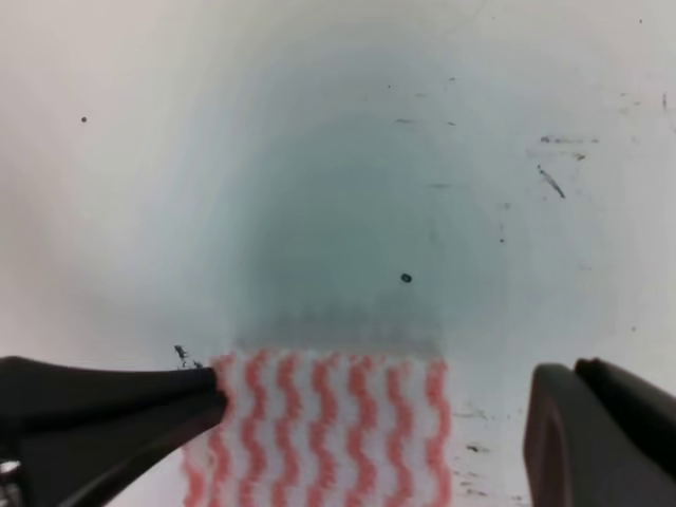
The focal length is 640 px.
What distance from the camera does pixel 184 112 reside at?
27.7cm

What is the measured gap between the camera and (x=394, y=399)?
0.229m

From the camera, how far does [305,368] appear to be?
0.778ft

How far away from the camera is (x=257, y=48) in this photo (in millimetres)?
266

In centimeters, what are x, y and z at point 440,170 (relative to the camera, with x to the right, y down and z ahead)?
(4.2, -3.7, 23.4)

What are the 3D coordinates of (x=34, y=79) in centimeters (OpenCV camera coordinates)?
(-13.9, -9.1, 30.9)

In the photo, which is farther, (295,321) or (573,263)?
(295,321)

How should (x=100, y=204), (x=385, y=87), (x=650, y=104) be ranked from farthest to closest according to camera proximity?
(x=100, y=204)
(x=385, y=87)
(x=650, y=104)

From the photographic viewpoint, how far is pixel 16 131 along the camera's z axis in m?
0.310

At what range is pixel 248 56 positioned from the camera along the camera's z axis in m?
0.267

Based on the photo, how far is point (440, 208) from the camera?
23.3 centimetres

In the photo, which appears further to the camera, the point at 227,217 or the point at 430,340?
the point at 227,217

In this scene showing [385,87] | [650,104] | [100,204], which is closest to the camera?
[650,104]

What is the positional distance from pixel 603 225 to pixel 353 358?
97 mm

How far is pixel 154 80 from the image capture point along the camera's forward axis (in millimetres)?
284

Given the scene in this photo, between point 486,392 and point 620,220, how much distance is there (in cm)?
7.2

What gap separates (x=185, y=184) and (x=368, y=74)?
0.089m

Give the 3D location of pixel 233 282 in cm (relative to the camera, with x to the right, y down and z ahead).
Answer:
(-3.8, 0.4, 26.1)

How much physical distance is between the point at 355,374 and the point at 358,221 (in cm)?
5.8

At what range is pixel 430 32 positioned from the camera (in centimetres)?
24.0

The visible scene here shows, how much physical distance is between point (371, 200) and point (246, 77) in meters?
0.077

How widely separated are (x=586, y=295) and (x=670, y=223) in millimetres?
34

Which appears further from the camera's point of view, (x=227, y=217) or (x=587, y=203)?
(x=227, y=217)
